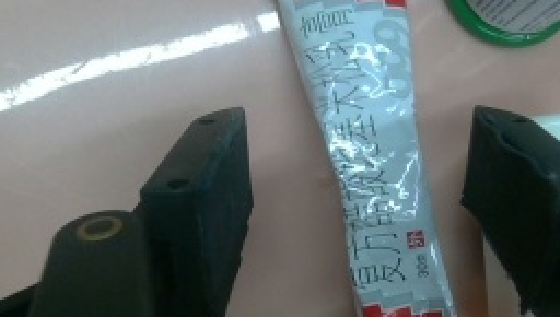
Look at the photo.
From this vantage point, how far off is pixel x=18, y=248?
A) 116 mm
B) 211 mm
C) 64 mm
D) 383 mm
A) 116 mm
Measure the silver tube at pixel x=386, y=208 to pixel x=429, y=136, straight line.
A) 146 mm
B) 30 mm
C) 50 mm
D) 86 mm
B) 30 mm
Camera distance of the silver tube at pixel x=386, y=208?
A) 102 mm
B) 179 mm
A) 102 mm
